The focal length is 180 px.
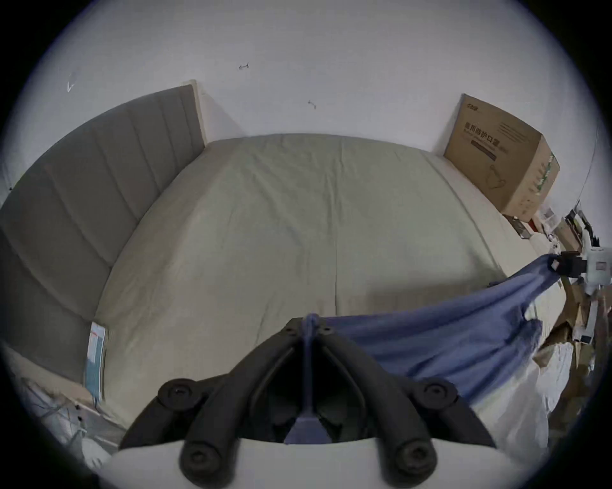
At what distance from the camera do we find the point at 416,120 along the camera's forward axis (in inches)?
30.20

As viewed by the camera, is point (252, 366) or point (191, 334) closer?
point (252, 366)

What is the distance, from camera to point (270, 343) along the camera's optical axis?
0.08 m

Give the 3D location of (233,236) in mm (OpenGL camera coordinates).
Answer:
(-151, 19, -355)

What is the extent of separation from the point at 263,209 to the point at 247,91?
732 millimetres

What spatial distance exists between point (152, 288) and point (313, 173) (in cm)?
51.7

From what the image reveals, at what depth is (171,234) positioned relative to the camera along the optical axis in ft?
1.16

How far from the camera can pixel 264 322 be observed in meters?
0.25

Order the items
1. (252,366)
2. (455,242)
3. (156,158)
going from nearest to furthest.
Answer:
(252,366), (455,242), (156,158)

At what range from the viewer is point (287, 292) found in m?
0.28

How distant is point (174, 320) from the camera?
0.763 feet

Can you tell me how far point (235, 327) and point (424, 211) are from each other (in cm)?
54.0

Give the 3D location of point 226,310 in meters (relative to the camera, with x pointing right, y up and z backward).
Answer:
(-0.124, -0.103, -0.255)

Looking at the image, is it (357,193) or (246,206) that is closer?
(246,206)

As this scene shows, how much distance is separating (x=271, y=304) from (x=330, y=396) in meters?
0.21

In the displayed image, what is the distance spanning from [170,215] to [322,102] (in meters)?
0.84

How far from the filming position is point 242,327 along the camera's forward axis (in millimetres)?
240

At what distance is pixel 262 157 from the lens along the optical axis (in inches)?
24.08

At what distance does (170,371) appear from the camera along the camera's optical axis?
17.7 centimetres

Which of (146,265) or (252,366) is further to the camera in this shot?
(146,265)

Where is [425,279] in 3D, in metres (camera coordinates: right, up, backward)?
(0.235, -0.066, -0.304)

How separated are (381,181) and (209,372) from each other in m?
0.64

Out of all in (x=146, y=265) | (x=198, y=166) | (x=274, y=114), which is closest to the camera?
(x=146, y=265)
